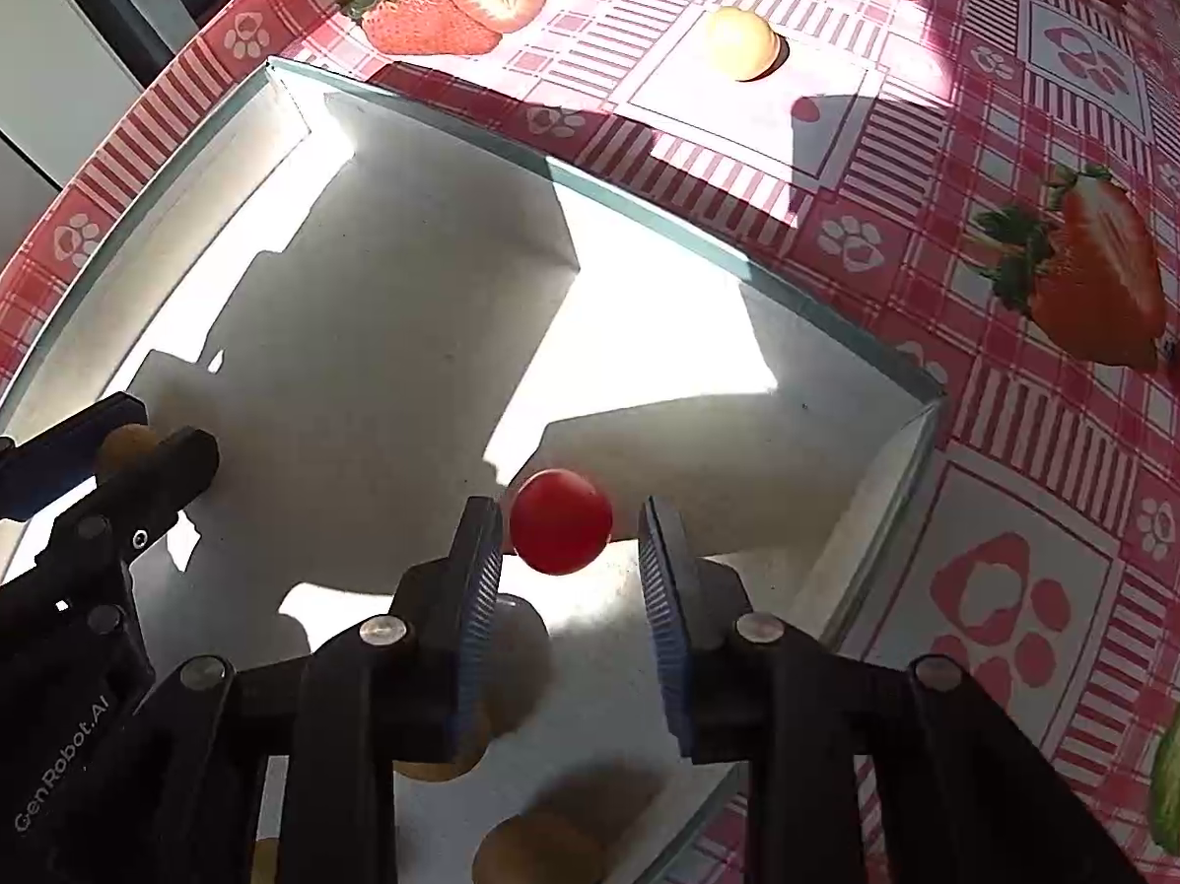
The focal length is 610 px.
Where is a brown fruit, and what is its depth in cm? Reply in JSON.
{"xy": [534, 866], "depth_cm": 8.5}
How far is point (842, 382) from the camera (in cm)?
11.6
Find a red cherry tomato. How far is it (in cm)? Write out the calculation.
Location: (562, 519)
Edge pixels: (521, 485), (594, 558)
Apparent size = √((594 - 521)² + (558 - 485)²) = 103 px
Physical size ≈ 2.1 cm
Depth = focal length × physical size / apparent size = 610 × 2.1 / 103 = 12.4 cm
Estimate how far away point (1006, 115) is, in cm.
16.3
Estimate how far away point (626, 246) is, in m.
0.132
